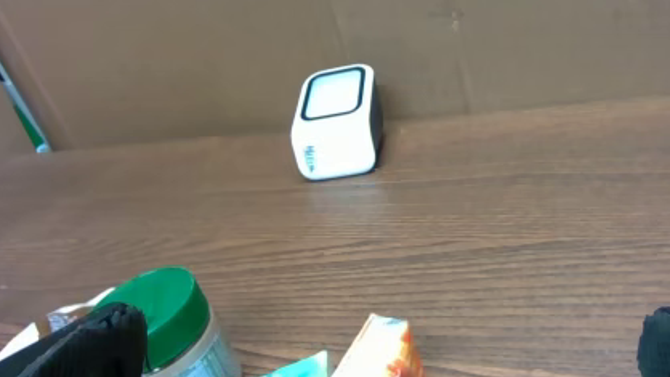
Q: Is the gripper located left or right of the jar @ x=193, y=366 in the camera view?
A: right
Q: Moving 95 mm along the pointing direction, do the gripper's fingertips overshoot the jar @ x=193, y=366?
A: No.
Q: I need the gripper to get away from the jar @ x=193, y=366. In the image, should it go down or up?
A: up
